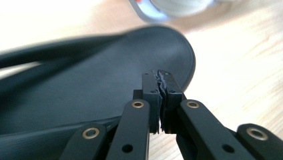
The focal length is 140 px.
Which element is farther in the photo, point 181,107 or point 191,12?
point 191,12

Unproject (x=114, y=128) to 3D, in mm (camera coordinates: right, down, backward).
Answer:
(-12, 23, -66)

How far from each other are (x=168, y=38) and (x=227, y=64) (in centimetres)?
10.5

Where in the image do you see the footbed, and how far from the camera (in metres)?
(101, 87), 0.131 metres

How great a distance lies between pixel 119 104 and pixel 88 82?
34mm

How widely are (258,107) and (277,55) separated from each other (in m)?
0.114

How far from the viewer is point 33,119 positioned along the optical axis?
0.104 metres

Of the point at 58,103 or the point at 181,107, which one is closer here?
the point at 181,107

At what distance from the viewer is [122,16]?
0.190 meters

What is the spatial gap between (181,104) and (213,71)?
150mm

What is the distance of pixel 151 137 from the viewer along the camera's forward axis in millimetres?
151

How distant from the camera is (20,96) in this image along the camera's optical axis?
0.111 meters

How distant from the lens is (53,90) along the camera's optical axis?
12.0 cm

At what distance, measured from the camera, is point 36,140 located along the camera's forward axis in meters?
0.093

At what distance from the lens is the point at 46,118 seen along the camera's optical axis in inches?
4.20

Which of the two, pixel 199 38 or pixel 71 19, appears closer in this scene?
pixel 71 19

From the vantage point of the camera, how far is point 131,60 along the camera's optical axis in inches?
5.93

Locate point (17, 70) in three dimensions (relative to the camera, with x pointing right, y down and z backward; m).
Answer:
(-0.104, -0.008, -0.120)
